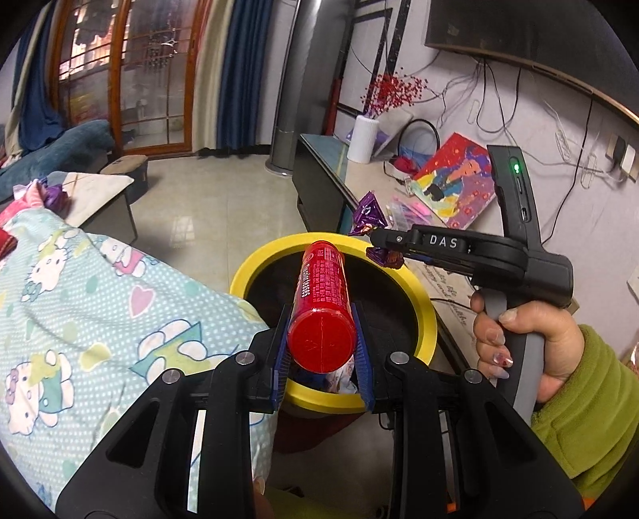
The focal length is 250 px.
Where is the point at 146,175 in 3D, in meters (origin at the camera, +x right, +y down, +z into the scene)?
(-1.127, -0.512, 1.253)

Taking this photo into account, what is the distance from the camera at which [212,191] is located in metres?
1.43

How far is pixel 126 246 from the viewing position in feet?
0.74

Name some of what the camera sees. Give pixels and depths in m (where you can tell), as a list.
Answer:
- wrapper (370,212): 0.237 m
- red cylindrical can (322,304): 0.095 m
- pale cartoon-print cover (80,304)
- yellow-rimmed bin (419,296): 0.333 m

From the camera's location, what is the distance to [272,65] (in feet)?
4.93

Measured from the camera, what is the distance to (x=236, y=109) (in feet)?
5.08

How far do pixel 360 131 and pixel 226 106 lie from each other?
1237 millimetres

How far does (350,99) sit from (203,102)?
3.611 ft

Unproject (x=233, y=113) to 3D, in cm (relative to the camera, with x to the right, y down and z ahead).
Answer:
(-64.8, -106.8, 156.5)

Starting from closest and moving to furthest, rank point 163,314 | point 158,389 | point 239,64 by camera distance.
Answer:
point 158,389 < point 163,314 < point 239,64

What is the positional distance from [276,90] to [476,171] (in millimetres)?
1707

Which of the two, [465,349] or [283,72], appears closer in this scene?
[465,349]

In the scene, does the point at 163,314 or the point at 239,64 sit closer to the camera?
the point at 163,314

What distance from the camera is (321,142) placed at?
110.3 centimetres

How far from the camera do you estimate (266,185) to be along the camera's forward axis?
5.248ft

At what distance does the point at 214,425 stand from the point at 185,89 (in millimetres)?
2338

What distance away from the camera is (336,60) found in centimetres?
134.6

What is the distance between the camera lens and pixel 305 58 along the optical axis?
1.23m
